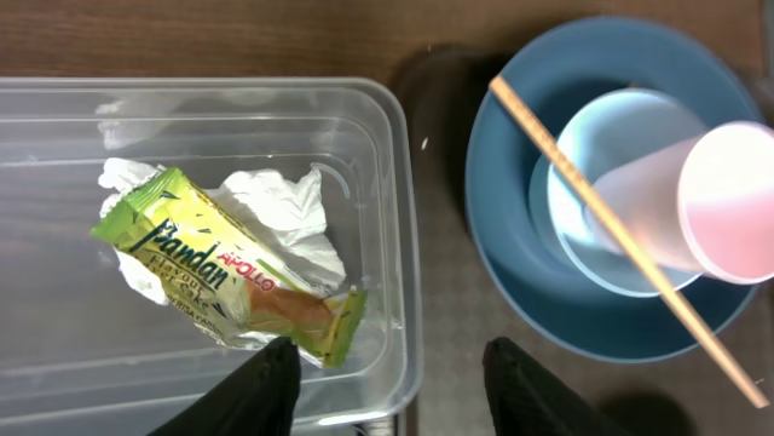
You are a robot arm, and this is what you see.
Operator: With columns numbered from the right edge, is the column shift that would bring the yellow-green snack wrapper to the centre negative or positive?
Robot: Negative
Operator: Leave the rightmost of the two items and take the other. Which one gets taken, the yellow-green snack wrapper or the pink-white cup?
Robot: The yellow-green snack wrapper
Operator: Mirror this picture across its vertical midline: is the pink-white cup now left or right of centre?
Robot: Left
